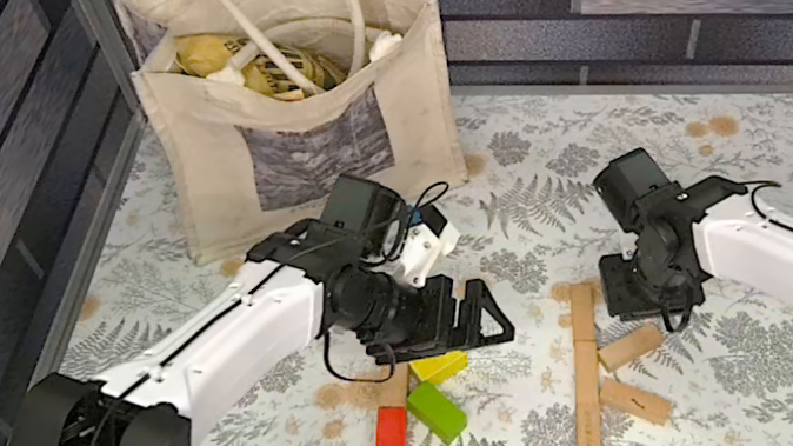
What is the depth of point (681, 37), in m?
1.212
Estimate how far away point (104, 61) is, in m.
1.174
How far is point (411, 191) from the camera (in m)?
1.113
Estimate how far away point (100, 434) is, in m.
0.492
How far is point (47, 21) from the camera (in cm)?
103.2
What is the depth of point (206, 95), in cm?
85.0
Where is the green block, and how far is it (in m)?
(432, 406), 0.920 m
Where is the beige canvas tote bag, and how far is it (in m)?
(279, 73), 0.915 m
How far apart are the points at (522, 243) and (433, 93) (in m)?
0.223
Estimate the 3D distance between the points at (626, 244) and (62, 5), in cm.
77.4
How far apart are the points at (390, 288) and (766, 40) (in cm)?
72.2
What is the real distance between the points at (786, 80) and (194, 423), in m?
1.024
